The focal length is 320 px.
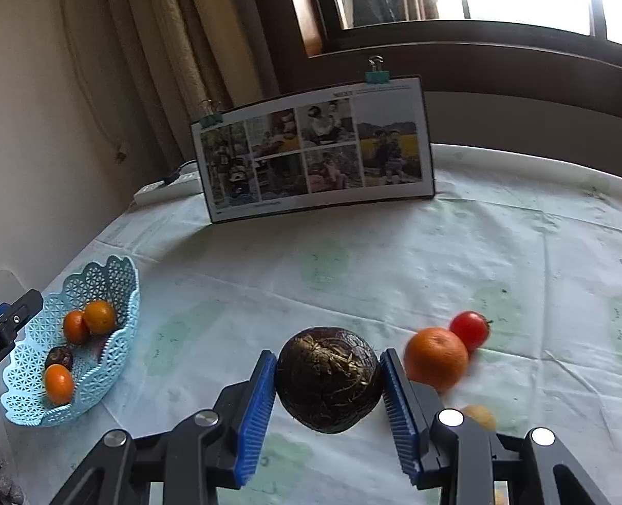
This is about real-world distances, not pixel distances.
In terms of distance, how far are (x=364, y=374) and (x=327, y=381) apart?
0.013 meters

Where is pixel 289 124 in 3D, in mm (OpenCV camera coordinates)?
(-26, -152, 354)

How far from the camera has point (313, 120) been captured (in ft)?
1.134

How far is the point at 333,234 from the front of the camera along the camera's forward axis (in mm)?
330

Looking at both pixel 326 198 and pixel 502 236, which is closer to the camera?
pixel 502 236

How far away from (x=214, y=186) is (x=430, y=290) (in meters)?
0.304

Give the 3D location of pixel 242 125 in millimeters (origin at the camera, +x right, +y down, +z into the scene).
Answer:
(-86, -159, 366)

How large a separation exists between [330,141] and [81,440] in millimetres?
405

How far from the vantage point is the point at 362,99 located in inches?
12.76

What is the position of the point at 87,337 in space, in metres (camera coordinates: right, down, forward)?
(-0.256, 0.089, 0.282)

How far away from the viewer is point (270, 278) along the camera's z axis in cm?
29.9

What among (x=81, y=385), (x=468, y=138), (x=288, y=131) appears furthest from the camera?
(x=468, y=138)

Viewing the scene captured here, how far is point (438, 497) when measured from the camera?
0.118m

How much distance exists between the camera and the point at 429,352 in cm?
16.2

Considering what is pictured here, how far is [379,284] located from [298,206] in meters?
0.171

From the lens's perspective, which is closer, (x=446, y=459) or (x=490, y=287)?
(x=446, y=459)

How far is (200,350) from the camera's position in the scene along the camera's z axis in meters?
0.245

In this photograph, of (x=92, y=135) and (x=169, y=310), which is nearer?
(x=169, y=310)

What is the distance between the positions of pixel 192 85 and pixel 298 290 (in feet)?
2.274

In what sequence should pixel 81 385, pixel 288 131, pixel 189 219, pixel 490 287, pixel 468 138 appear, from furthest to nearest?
pixel 468 138
pixel 189 219
pixel 288 131
pixel 490 287
pixel 81 385

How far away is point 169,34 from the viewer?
2.000 ft

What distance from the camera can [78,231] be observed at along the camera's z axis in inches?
28.77

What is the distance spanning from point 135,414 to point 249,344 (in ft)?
0.386
